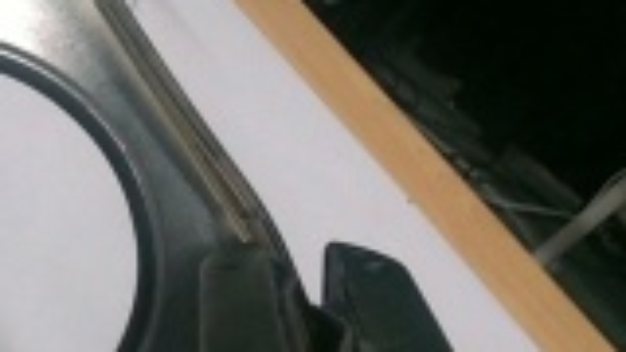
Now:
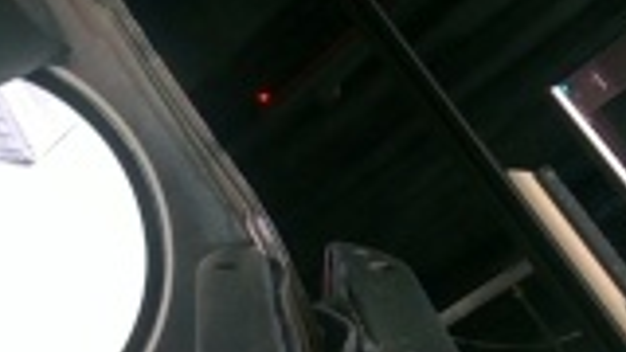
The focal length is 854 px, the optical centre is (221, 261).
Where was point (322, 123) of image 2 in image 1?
out of view
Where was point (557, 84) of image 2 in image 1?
out of view
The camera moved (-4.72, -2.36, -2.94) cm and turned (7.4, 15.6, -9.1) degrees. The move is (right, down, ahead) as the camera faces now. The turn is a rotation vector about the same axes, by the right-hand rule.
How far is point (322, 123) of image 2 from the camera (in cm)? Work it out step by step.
Match in image 1: out of view, so can't triangulate
Depth by eye ~ 164.2 cm
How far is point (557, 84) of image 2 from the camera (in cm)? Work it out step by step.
Match in image 1: out of view, so can't triangulate
Depth by eye ~ 158.2 cm
